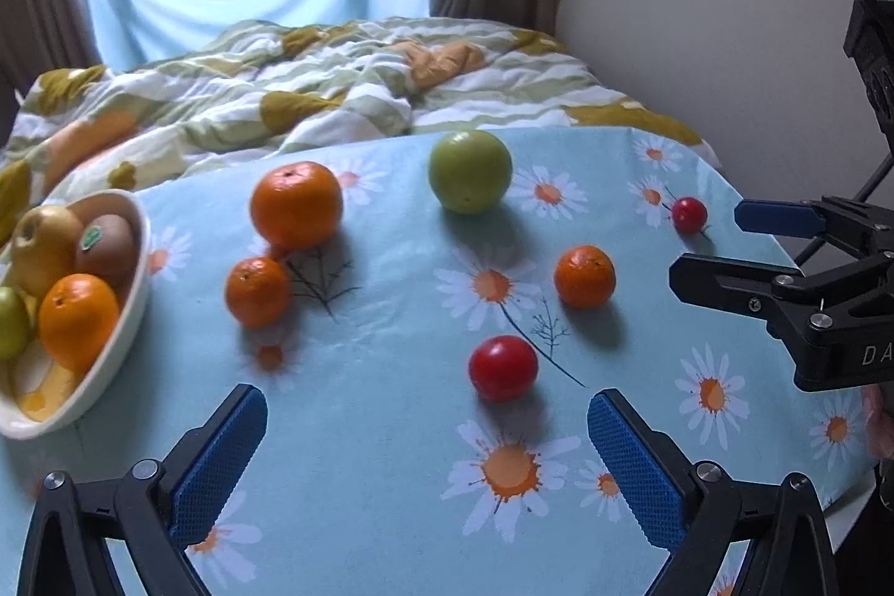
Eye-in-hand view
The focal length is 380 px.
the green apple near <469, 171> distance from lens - 0.217 m
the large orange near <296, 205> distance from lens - 0.198 m
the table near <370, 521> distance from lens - 0.142 m
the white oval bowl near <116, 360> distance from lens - 0.152 m
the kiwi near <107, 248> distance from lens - 0.177 m
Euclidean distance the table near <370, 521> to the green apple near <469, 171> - 0.192 m
